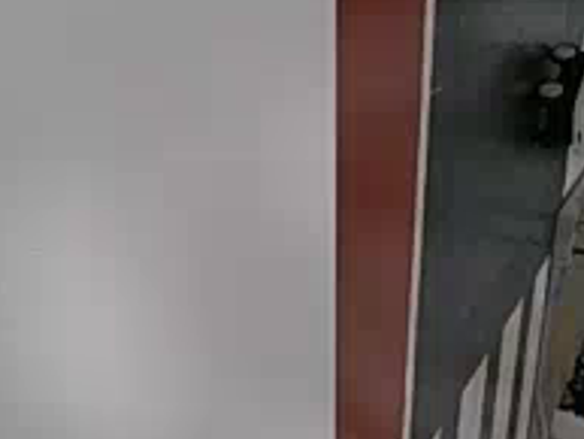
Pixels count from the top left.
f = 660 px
How far from the camera would you say the spot at pixel <558, 146> is, in m?
Answer:
Approx. 5.09 m
How far from the camera would you say the spot at pixel <425, 34> is, in m?
Answer:
Approx. 2.81 m
How far from the camera would you say the spot at pixel <367, 83> is, in m?
Answer:
Approx. 2.42 m
How far from the camera would you say the spot at pixel <258, 192> is, in m?
Answer:
Approx. 0.38 m
How far from the camera would you say the spot at pixel <177, 71> is, in m?
Answer:
Approx. 0.30 m
How far from the camera would you say the spot at pixel <349, 379> is, in m?
Answer:
Approx. 2.77 m
